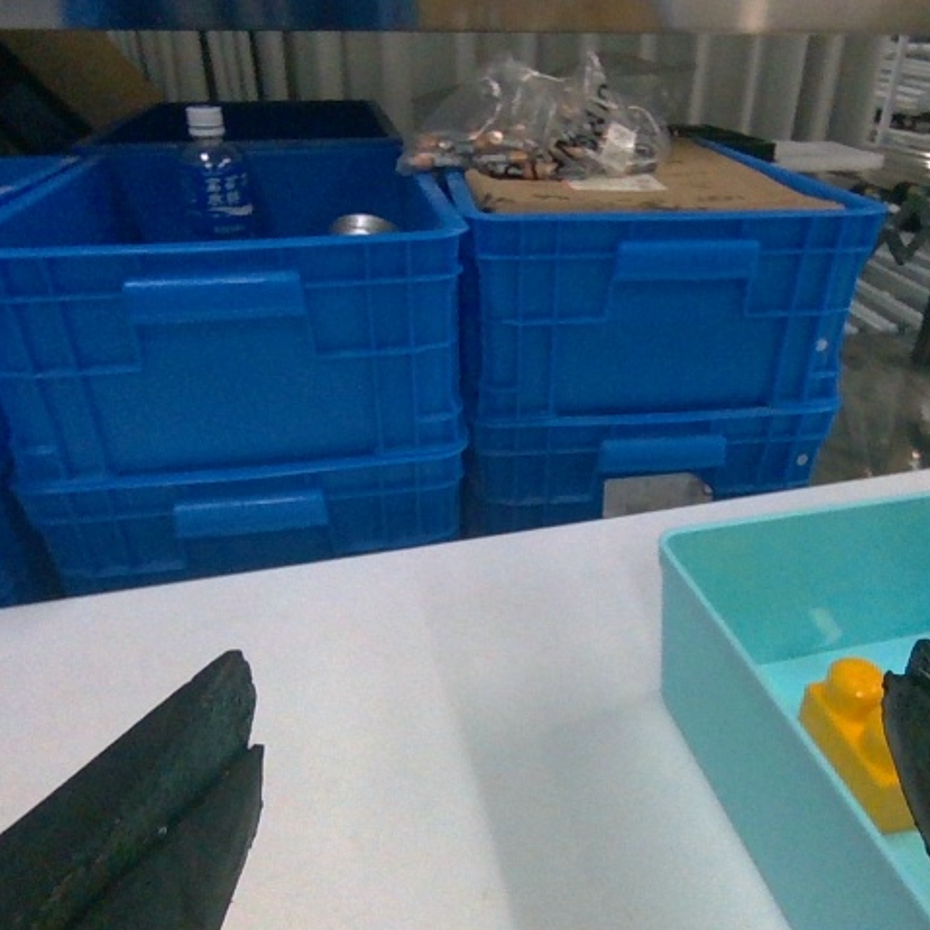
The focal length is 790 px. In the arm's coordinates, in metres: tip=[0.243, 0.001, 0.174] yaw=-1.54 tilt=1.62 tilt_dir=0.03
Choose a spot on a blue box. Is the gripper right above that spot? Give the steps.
Blue box: pixel (746, 659)
Where the gripper would land: below the image
Error right in the image ≈ 0.084 m
Error up in the image ≈ 0.161 m
Image right, in the arm's axes = (cos(yaw), sin(yaw)) = (cos(-1.54), sin(-1.54)) = (0.031, -1.000)
Image up, in the arm's axes = (-sin(yaw), cos(yaw)) = (1.000, 0.031)
Move = error right × image right + error up × image up = 0.084 × (0.031, -1.000) + 0.161 × (1.000, 0.031) = (0.164, -0.079) m
Target = tip + move = (0.243, 0.001) + (0.164, -0.079) = (0.407, -0.078) m
Length of the move = √(0.164² + (-0.079)²) = 0.182 m
Lined up (within 0.02 m)? 0.182 ≥ 0.02, so no
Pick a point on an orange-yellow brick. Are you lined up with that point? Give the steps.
Orange-yellow brick: pixel (859, 737)
Where the gripper would land: below the image
Error right in the image ≈ 0.144 m
Error up in the image ≈ 0.173 m
Image right, in the arm's axes = (cos(yaw), sin(yaw)) = (cos(-1.54), sin(-1.54)) = (0.031, -1.000)
Image up, in the arm's axes = (-sin(yaw), cos(yaw)) = (1.000, 0.031)
Move = error right × image right + error up × image up = 0.144 × (0.031, -1.000) + 0.173 × (1.000, 0.031) = (0.177, -0.139) m
Target = tip + move = (0.243, 0.001) + (0.177, -0.139) = (0.420, -0.138) m
Length of the move = √(0.177² + (-0.139)²) = 0.225 m
Lined up (within 0.02 m)? 0.225 ≥ 0.02, so no
